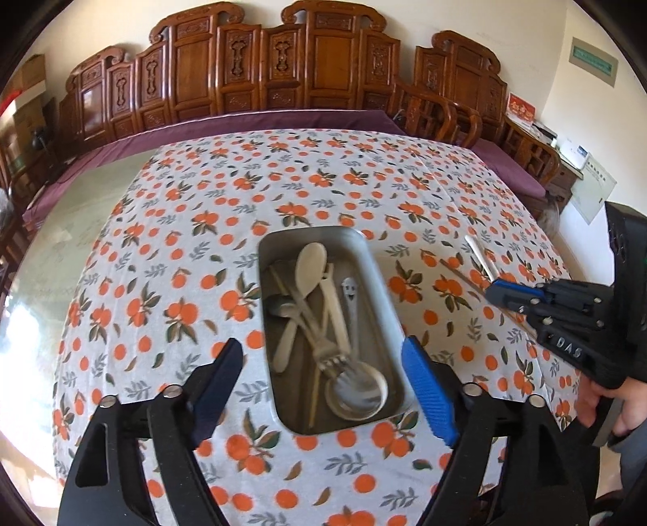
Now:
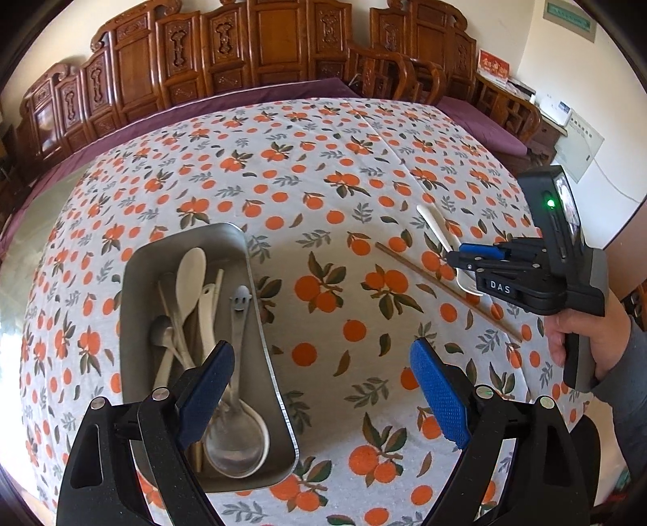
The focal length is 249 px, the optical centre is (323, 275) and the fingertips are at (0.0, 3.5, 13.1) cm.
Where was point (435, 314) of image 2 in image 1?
[480, 313]
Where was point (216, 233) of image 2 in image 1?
[337, 234]
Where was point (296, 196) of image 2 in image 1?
[379, 216]
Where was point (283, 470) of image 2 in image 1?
[388, 416]
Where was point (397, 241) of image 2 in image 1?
[453, 260]
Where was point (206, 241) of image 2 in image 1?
[326, 239]
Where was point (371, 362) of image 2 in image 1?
[442, 340]
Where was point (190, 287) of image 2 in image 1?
[308, 273]
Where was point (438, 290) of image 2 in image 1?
[481, 297]
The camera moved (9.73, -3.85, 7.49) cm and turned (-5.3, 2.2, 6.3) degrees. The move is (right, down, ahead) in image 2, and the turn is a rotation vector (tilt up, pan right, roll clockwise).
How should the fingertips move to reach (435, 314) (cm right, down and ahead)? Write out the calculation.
In image 1: (480, 313)
Lens distortion: noticeable, but triangulation still works here
With the camera's turn undone = (480, 313) rotated by (5.3, -2.2, -6.3) degrees = (468, 273)
Shift in y = 273 − 314 = -41 px
Pixels from centre = 273 − 275 = -2 px
Depth = (focal length × move down − pixels from centre × move ahead) ÷ shift = (249 × (-3.85) − (-2) × 7.49) ÷ (-41) = (-958.65 − (-14.98)) ÷ (-41) = -943.67 ÷ (-41) = 23.0 cm
Right of the camera ≈ 11.2 cm
Down from the camera ≈ 3.9 cm
From the fingertips = (right, down, depth) − fingertips = (11.2, 3.9, 23.0) − (0.0, 3.5, 13.1) = (11.2, 0.4, 9.9) cm
Is that point where the fingertips would close? no
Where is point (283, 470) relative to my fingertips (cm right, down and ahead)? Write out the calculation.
In image 1: (388, 416)
Lens distortion: too large to triangulate
Depth by eye ≈ 14.1 cm
Right of the camera ≈ -3.0 cm
Down from the camera ≈ 14.4 cm
From the fingertips = (right, down, depth) − fingertips = (-3.0, 14.4, 14.1) − (0.0, 3.5, 13.1) = (-3.0, 10.9, 1.0) cm
Is that point where the fingertips would close? no
